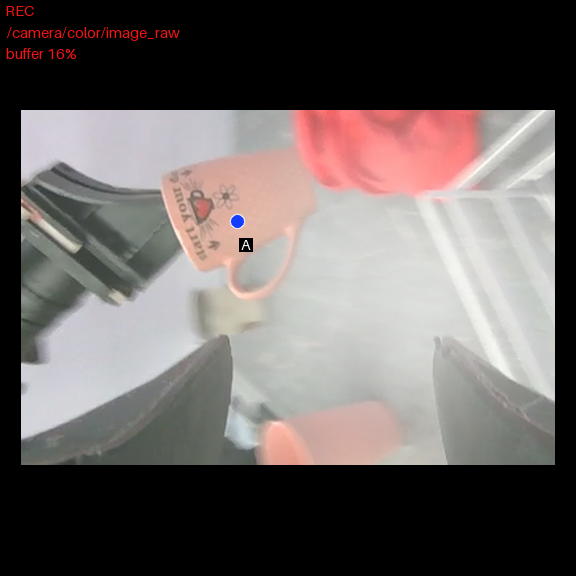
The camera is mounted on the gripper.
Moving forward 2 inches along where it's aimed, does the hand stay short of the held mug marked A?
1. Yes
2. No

1.

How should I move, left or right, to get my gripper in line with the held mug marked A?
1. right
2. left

2.

